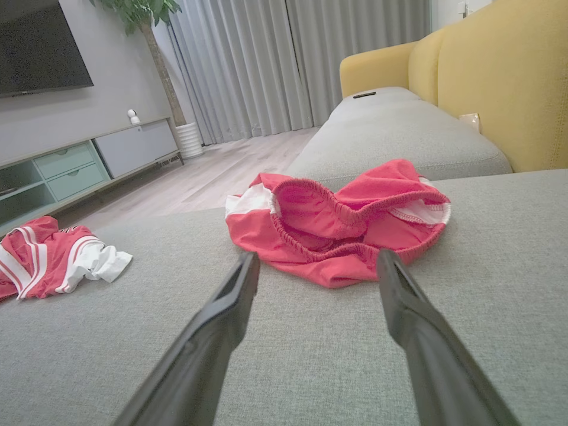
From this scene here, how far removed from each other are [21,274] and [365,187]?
48.0cm

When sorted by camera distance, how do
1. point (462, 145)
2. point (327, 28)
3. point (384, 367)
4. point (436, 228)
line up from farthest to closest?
point (327, 28) → point (462, 145) → point (436, 228) → point (384, 367)

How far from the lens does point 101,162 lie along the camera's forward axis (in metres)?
2.409

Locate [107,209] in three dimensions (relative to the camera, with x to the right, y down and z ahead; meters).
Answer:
(-1.330, -0.023, 2.343)

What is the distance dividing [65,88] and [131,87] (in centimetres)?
83.3

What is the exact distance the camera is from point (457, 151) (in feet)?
2.102

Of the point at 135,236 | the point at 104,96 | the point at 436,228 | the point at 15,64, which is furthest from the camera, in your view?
the point at 104,96

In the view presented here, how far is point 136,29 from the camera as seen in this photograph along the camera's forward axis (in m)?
3.417

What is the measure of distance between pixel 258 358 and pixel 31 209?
95.16 inches

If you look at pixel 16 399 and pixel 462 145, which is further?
pixel 462 145

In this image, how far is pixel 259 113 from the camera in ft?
13.289

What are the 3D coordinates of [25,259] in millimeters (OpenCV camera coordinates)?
(-364, 66, 432)

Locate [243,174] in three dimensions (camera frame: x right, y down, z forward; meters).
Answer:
(-0.315, -0.303, 2.390)

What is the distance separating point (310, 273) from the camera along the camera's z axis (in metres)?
0.261

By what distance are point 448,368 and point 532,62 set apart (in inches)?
29.03

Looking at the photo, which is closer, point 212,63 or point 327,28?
point 327,28

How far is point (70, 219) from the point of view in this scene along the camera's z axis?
2285 mm

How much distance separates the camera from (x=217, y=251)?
0.368 metres

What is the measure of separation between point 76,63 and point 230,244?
3.071 metres

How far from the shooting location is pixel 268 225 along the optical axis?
12.11 inches

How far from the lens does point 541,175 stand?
0.381 metres

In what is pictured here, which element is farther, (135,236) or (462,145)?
(462,145)

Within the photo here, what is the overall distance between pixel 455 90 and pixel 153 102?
11.033 ft
